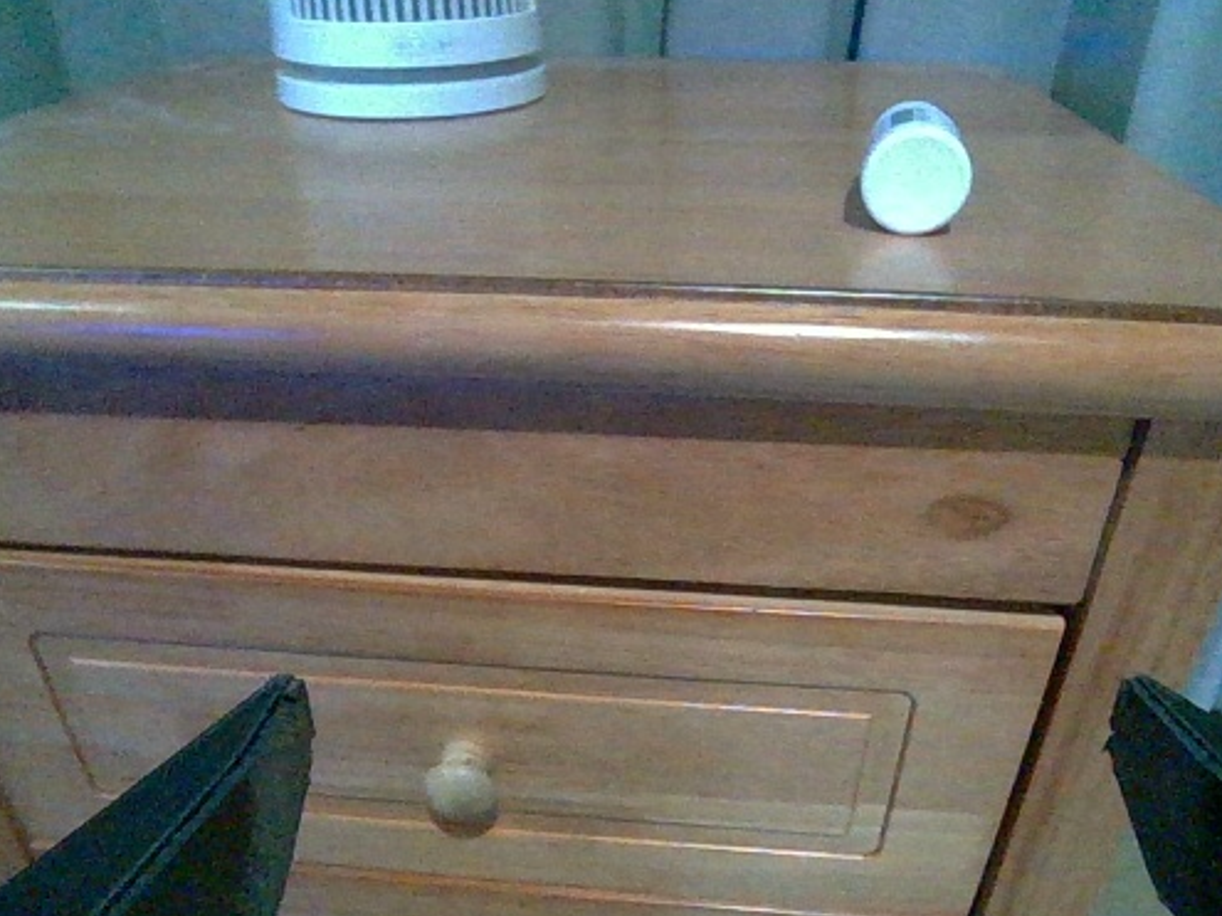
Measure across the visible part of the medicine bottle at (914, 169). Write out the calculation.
True size ≈ 3.0 cm
Edge pixels: (860, 169), (971, 169)
Apparent size = 971 − 860 = 111 px
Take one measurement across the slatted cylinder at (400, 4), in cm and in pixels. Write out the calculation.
True size ≈ 11.7 cm
Edge pixels: (270, 4), (534, 4)
Apparent size = 534 − 270 = 264 px
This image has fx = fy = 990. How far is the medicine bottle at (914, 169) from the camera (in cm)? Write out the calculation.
Distance = focal length × true size ÷ apparent size = 990 × 3.0 ÷ 111 = 26.8 cm
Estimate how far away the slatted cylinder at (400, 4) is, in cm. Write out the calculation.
Distance = focal length × true size ÷ apparent size = 990 × 11.7 ÷ 264 = 43.9 cm
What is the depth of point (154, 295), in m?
0.248
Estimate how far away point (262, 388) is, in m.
0.264
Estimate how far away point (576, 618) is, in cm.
29.7
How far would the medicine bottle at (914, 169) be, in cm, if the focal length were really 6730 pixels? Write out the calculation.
Distance = focal length × true size ÷ apparent size = 6730 × 3.0 ÷ 111 = 181.9 cm
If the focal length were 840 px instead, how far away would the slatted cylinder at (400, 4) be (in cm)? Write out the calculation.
Distance = focal length × true size ÷ apparent size = 840 × 11.7 ÷ 264 = 37.2 cm
